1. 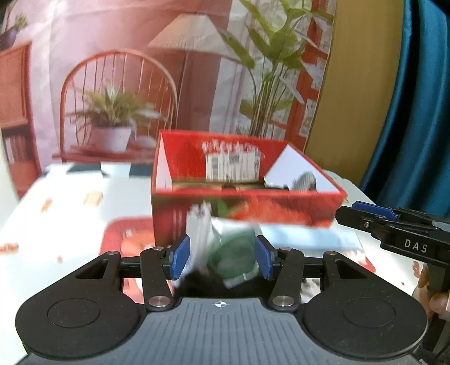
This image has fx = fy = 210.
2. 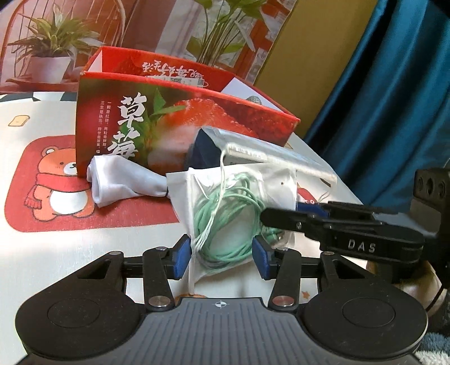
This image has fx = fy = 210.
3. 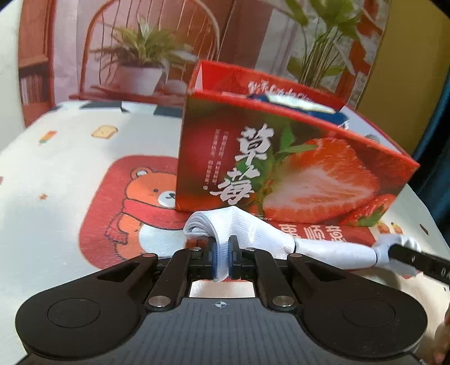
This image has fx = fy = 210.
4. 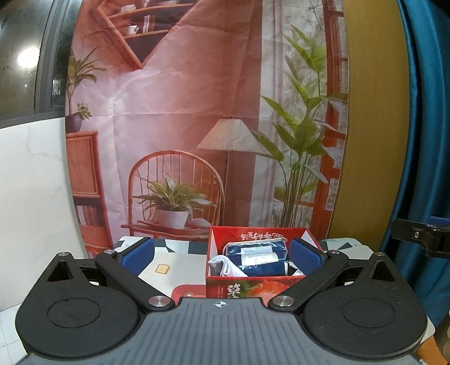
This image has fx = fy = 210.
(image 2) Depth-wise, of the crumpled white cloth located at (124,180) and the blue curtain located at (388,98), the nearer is the crumpled white cloth.
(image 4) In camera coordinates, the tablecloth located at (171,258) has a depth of 0.640 metres.
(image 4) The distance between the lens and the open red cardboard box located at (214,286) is 0.404 metres.
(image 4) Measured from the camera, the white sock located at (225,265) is 0.421 metres away.
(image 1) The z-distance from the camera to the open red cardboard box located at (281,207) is 0.279 metres.
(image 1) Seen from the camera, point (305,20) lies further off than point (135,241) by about 0.171 metres.
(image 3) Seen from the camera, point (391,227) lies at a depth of 0.291 metres.
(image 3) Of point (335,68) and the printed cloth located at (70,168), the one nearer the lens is the printed cloth located at (70,168).
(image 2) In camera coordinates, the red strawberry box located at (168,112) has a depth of 0.206 metres.
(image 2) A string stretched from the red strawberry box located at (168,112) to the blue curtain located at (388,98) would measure 0.609 metres.
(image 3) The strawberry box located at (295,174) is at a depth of 0.188 metres.
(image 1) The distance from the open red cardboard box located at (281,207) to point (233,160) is 0.217 metres.
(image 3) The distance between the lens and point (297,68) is 0.510 metres.
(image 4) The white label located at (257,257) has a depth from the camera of 0.484 metres.
